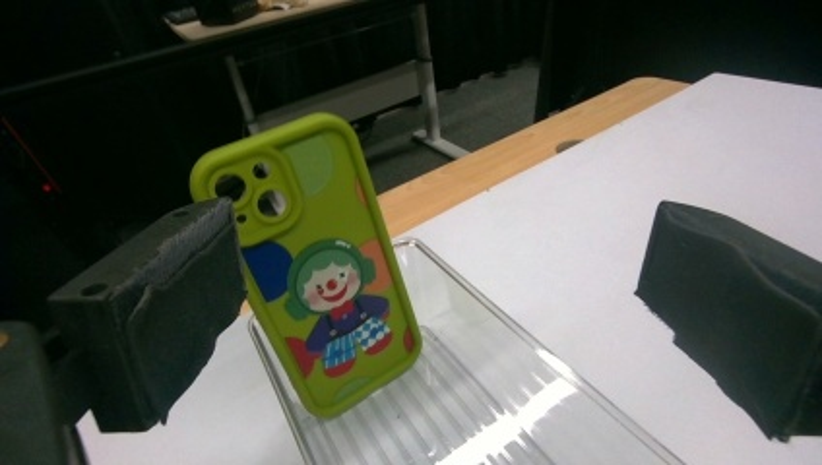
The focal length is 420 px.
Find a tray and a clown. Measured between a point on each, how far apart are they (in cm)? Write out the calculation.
Tray: pixel (489, 403), depth ≈ 23.0 cm
Clown: pixel (332, 272), depth ≈ 21.0 cm
Difference in the image plane ≈ 11.1 cm
Depth difference = 23.0 − 21.0 = 2.0 cm
Distance = √(difference in the image plane² + depth difference²) = √(11.1² + 2.0²) = 11.3 cm
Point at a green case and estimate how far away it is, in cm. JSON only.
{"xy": [330, 303], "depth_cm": 21.4}
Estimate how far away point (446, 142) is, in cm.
189.7
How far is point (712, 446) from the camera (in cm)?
19.9
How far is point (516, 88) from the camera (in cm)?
235.3
